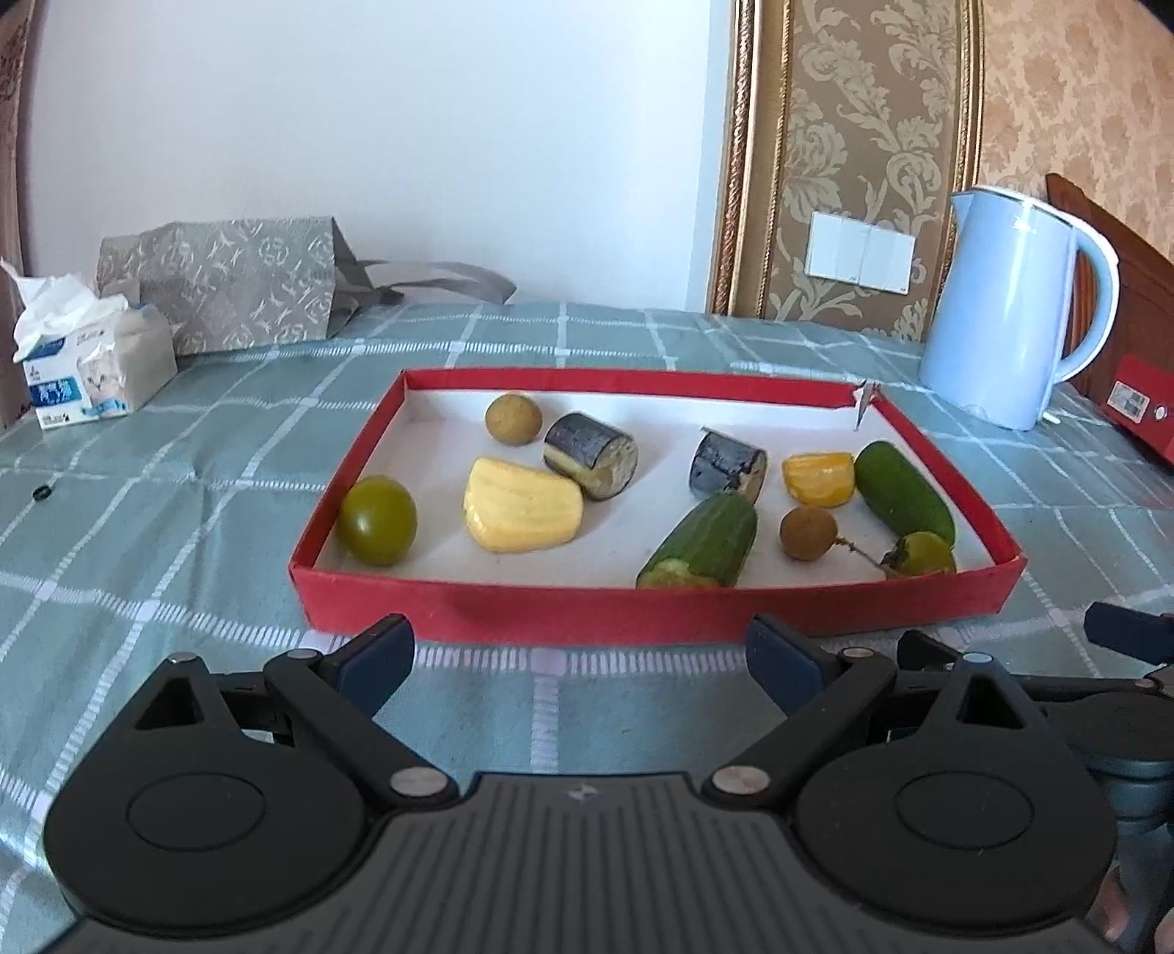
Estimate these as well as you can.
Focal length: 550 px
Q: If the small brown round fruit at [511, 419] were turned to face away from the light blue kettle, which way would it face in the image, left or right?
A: left
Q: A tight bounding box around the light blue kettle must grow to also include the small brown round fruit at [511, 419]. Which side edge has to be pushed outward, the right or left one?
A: left
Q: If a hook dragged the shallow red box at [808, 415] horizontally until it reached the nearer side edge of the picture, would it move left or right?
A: right
